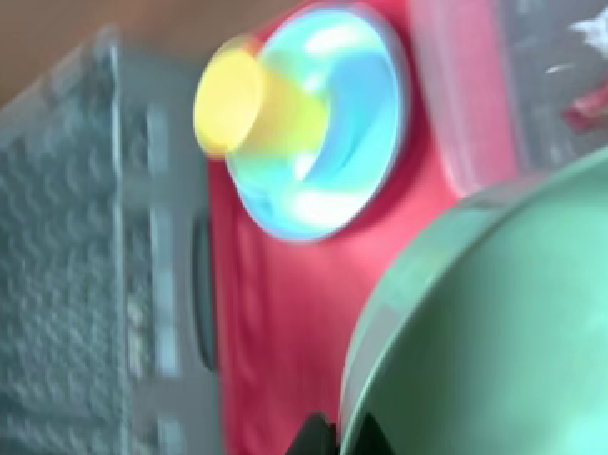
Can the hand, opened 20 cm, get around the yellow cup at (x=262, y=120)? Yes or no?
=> Yes
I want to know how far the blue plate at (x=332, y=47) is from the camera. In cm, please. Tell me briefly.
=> Close to 43.2 cm.
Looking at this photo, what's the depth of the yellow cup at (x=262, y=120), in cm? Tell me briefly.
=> About 37.9 cm from the camera.
